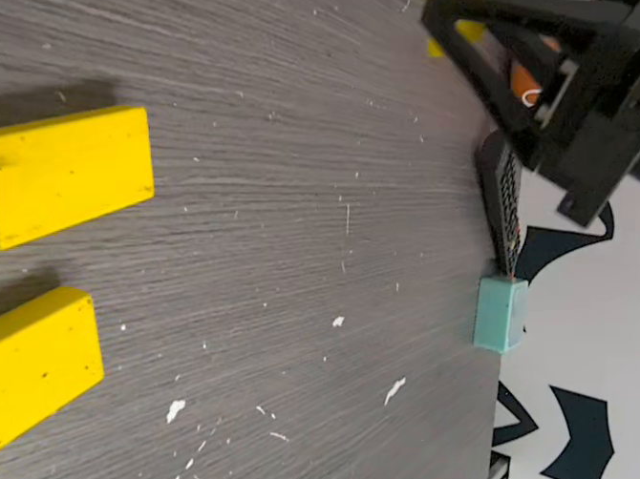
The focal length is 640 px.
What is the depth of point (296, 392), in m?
0.349
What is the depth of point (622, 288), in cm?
68.2
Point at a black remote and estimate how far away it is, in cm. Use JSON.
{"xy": [501, 196], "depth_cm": 56.7}
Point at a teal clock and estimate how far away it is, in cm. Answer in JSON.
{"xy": [501, 317], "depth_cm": 59.0}
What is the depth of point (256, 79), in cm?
29.2
